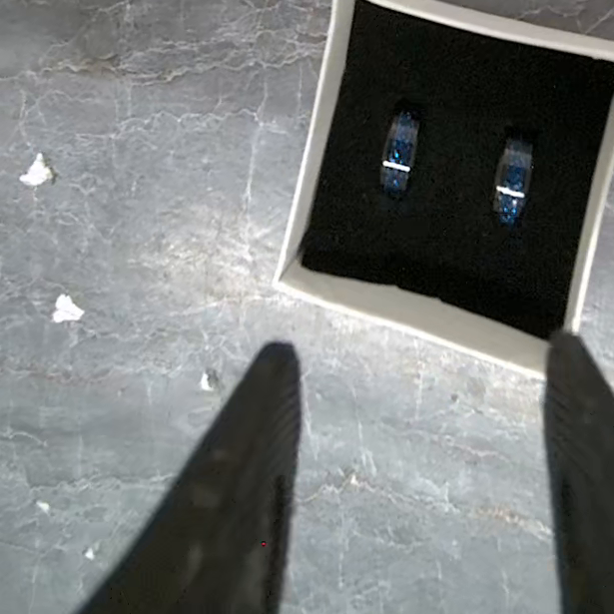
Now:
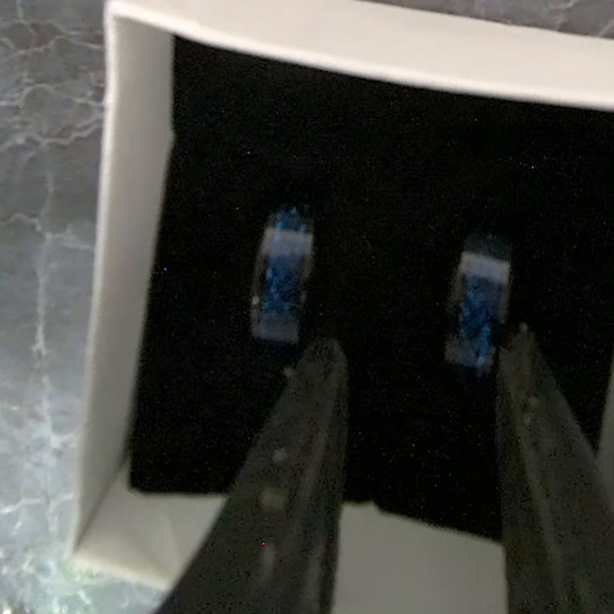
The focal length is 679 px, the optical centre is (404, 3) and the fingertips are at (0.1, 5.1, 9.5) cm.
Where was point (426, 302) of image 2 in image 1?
[481, 174]
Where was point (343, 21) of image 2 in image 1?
[450, 0]
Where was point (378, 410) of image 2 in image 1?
[451, 238]
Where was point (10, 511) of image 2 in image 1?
[216, 305]
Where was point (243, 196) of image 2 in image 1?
[385, 100]
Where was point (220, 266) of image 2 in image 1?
[369, 142]
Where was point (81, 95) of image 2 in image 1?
[290, 38]
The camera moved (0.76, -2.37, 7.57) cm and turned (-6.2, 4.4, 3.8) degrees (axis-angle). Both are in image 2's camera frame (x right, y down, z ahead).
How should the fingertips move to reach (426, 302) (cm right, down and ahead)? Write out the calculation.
In image 1: (481, 174)
Lens distortion: small
Corrected for the turn = (481, 174) rotated by (6.2, -4.4, -3.8) degrees = (436, 93)
Disparity in y = 93 - 302 = -209 px
Pixels from centre = 93 - 3 = 90 px
Depth = (focal length * move down - pixels from centre * move ahead) / disparity = (679 * (-2.37) - 90 * 7.57) / (-209) = (-1609.23 - 681.3) / (-209) = -2290.53 / (-209) = 11.0 cm
Right of the camera: about 0.4 cm
Down from the camera: about 4.5 cm
From the fingertips = (right, down, depth) - fingertips = (0.4, 4.5, 11.0) - (0.1, 5.1, 9.5) = (0.3, -0.6, 1.5) cm
Between the fingers? no
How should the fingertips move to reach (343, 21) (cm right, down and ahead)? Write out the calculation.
In image 1: (450, 0)
Lens distortion: small
Corrected for the turn = (450, 0) rotated by (6.2, -4.4, -3.8) degrees = (395, -75)
Disparity in y = -75 - 21 = -96 px
Pixels from centre = -75 - 3 = -78 px
Depth = (focal length * move down - pixels from centre * move ahead) / disparity = (679 * (-2.37) - (-78) * 7.57) / (-96) = (-1609.23 - (-590.46)) / (-96) = -1018.77 / (-96) = 10.6 cm
Right of the camera = (x - centre x) * depth / focal length = (343 - 404) * 10.6 / 679 = -1.0 cm
Down from the camera = (y - centre y) * depth / focal length = (21 - 3) * 10.6 / 679 = 0.3 cm
From the fingertips = (right, down, depth) - fingertips = (-1.0, 0.3, 10.6) - (0.1, 5.1, 9.5) = (-1.1, -4.8, 1.1) cm
Between the fingers? no
